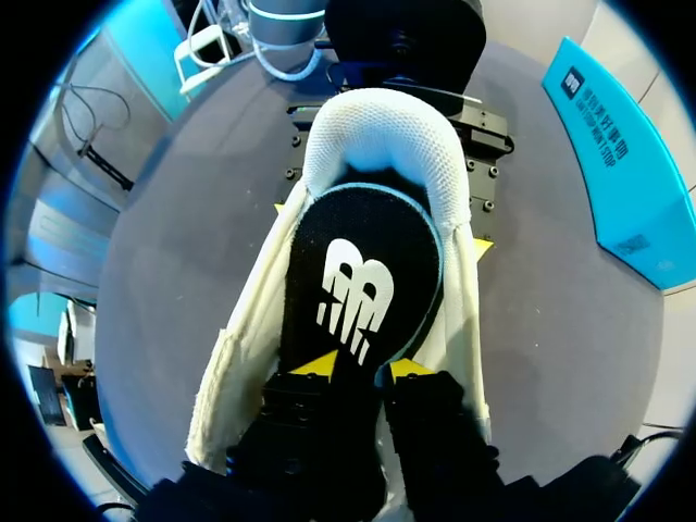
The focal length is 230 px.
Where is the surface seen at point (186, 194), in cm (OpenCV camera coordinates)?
(-19.3, -8.0, 18.5)

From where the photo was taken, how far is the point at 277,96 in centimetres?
21.5

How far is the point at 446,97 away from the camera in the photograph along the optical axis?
90 mm

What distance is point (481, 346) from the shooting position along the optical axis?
14.1 centimetres

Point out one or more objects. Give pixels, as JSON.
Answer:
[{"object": "insole", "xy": [359, 272]}]

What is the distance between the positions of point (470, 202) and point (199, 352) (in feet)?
0.731

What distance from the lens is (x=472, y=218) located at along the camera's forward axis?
105 mm

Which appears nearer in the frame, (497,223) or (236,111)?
(497,223)

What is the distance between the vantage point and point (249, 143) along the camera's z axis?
0.640 ft

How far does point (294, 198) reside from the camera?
75mm

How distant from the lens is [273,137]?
0.194m

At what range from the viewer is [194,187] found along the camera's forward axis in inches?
7.34

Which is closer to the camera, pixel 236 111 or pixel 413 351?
pixel 413 351

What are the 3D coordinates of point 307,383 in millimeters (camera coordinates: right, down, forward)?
(-21, 44, 78)

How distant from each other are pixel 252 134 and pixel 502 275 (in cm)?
27.7

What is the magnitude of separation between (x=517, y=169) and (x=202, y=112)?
0.429 metres

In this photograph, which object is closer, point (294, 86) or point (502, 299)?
point (502, 299)

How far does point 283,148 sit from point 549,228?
0.863 ft
